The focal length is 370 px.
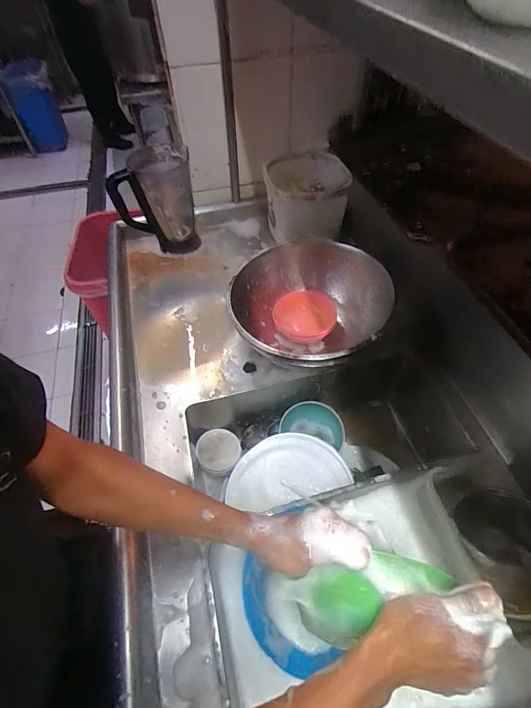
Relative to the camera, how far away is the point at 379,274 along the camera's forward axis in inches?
32.10

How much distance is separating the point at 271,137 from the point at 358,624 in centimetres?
135.3

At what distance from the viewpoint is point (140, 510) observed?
16.46 inches

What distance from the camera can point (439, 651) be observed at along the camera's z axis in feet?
1.055

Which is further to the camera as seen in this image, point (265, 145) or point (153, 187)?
point (265, 145)

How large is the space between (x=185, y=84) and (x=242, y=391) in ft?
2.616

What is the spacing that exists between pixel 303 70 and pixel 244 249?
0.450 meters

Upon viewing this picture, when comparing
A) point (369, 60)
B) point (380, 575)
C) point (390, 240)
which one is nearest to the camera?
point (380, 575)

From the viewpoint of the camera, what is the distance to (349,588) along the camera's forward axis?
388mm

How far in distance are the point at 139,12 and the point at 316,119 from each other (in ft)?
3.446

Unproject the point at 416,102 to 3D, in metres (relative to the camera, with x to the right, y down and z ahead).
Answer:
(0.347, -0.578, 0.851)

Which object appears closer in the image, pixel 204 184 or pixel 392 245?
pixel 392 245

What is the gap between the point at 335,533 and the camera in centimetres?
38.5

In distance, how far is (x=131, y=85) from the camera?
179.3cm

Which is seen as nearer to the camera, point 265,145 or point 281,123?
point 281,123

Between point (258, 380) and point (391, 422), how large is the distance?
1.230ft

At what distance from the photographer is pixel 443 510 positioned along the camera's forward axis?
0.571 metres

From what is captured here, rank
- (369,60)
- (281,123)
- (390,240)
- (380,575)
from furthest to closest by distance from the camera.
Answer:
(281,123) → (390,240) → (369,60) → (380,575)

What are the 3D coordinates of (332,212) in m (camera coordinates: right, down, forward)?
(0.174, -0.369, 0.963)

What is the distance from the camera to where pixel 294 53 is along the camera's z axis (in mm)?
852

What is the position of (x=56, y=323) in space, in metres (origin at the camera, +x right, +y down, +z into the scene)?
(-1.180, -0.170, 2.083)

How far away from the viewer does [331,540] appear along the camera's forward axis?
38.0 cm

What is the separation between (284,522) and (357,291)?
22.94 inches
